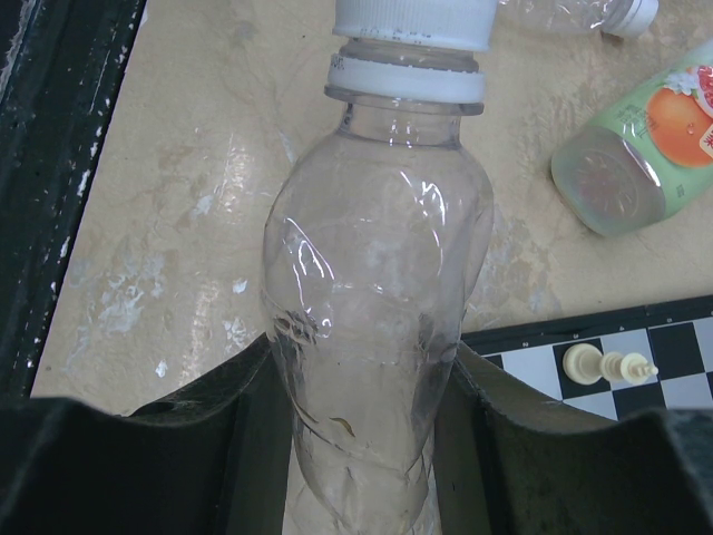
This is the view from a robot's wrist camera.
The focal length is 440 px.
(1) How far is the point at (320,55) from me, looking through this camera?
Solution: Approximately 12.5 in.
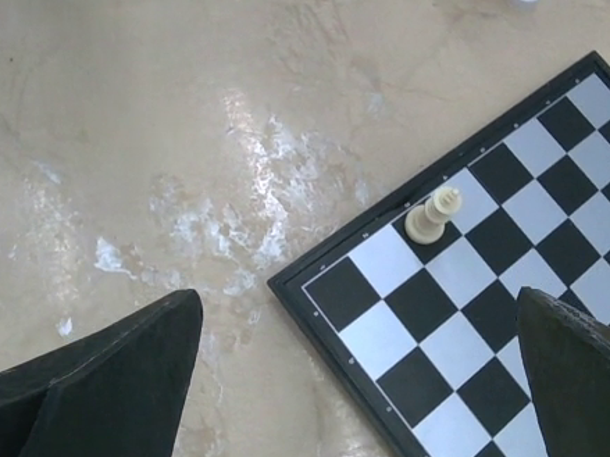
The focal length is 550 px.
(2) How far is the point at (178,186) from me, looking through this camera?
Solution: Approximately 14.6 in.
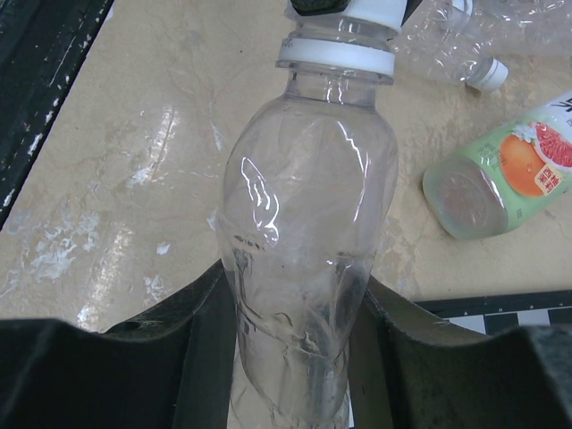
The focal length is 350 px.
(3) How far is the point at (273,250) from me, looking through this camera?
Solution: Approximately 3.4 in.
